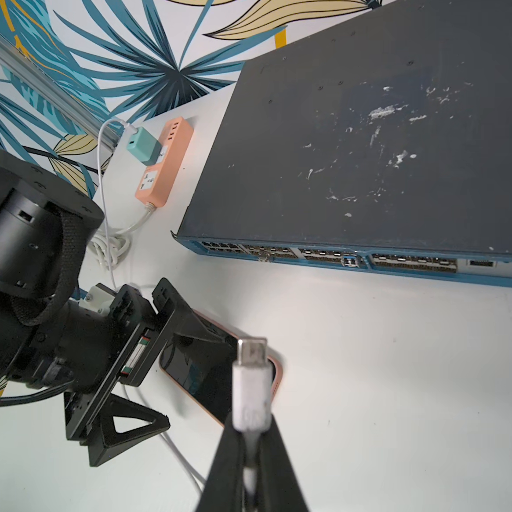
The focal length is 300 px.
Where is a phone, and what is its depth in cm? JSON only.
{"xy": [196, 363], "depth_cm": 33.4}
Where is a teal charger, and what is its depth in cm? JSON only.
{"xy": [143, 145], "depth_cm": 49.1}
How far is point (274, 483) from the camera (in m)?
0.066
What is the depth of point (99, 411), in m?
0.228
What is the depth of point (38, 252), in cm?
16.5
